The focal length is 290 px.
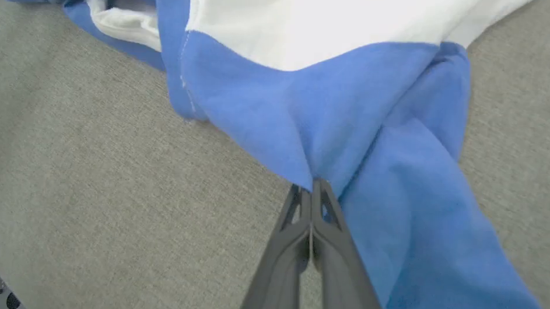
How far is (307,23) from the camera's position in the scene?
0.174 meters

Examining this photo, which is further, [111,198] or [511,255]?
[111,198]

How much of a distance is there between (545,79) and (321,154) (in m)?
0.155

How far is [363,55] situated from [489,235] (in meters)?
0.105

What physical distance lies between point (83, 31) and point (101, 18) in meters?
0.048

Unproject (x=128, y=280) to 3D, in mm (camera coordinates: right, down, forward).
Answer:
(-81, 70, 171)

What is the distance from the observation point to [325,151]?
0.392ft

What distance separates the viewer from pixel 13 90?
23.4cm

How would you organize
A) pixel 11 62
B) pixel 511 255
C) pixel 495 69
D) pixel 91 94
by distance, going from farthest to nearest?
pixel 11 62
pixel 91 94
pixel 495 69
pixel 511 255

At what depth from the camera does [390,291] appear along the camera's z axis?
13.0cm

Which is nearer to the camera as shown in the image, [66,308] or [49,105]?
[66,308]

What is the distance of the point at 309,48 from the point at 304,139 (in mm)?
71

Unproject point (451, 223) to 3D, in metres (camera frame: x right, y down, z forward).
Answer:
(0.080, 0.031, 0.122)

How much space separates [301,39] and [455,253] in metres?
0.140

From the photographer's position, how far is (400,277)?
13.2cm

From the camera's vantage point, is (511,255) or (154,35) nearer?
(511,255)

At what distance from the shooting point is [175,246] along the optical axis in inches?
6.67

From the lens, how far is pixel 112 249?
17.8 cm

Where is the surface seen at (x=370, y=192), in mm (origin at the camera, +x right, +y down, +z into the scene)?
(44, 18, 131)

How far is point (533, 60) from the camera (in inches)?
6.18

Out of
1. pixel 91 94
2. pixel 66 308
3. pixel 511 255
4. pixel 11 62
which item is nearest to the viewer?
pixel 511 255

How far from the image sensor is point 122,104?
0.204 m

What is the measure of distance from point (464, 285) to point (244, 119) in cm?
12.6
